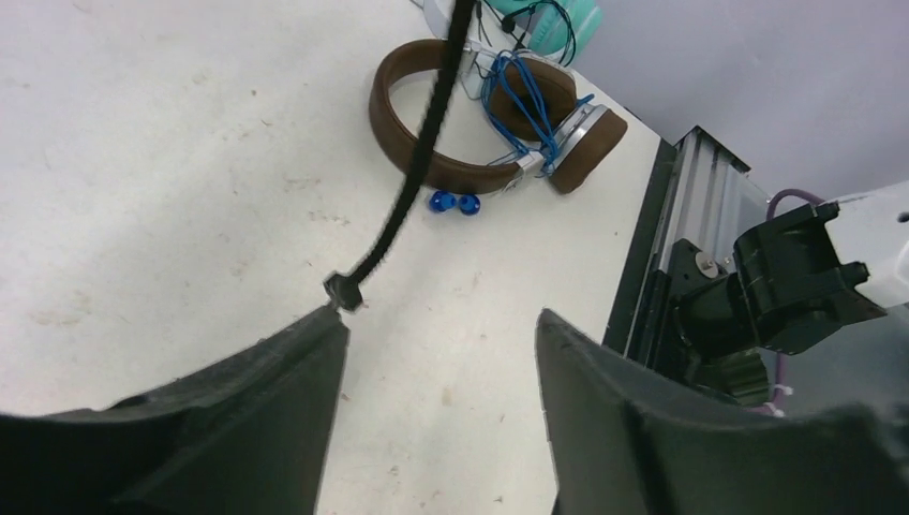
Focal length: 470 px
In millimetres, what are the coordinates of the light teal headphones in a camera-aligned frame (x right, y forward, z up) whose origin is the gripper's fingertip point?
[106, 321, 253]
